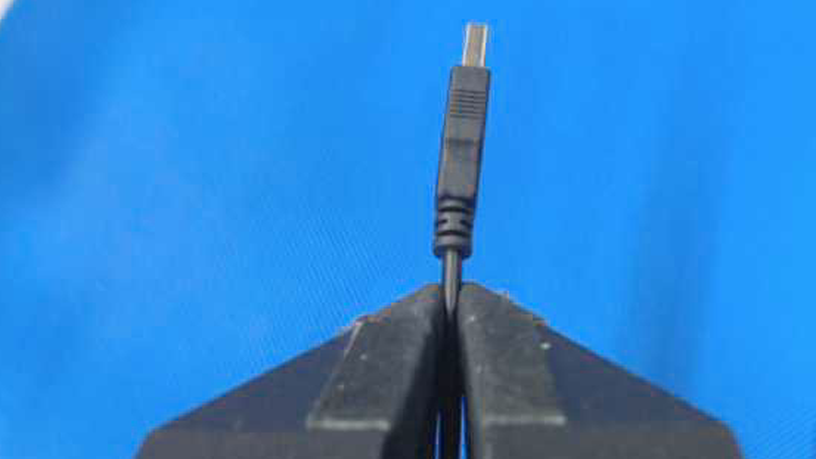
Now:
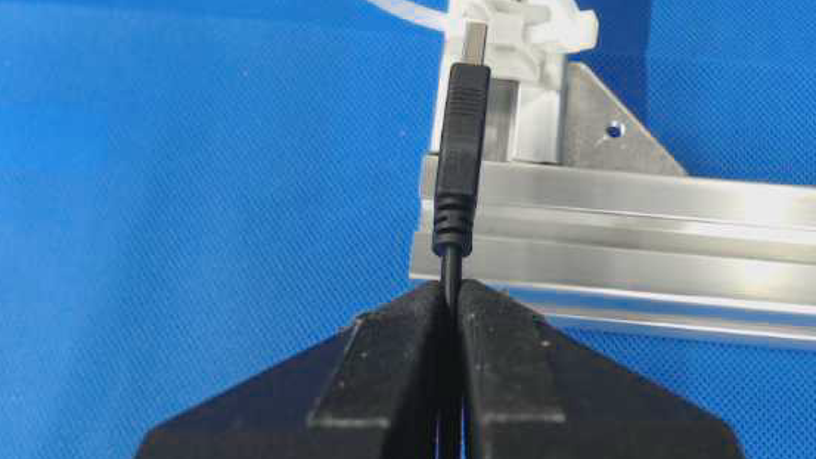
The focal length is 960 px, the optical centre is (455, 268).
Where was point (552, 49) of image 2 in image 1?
out of view
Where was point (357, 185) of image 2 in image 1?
out of view
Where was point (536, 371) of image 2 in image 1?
on the gripper
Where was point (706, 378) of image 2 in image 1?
out of view
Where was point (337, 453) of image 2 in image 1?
on the gripper
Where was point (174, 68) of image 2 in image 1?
out of view
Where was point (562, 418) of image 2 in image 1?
on the gripper
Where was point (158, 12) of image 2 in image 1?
out of view
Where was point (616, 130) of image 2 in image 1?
out of view
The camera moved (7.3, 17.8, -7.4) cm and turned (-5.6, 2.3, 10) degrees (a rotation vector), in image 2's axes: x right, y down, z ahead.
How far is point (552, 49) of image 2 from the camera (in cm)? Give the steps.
Same point in image 1: out of view, so can't triangulate
Depth by eye ~ 22.1 cm
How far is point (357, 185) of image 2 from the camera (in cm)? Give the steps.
Same point in image 1: out of view, so can't triangulate
Depth by eye ~ 24.8 cm
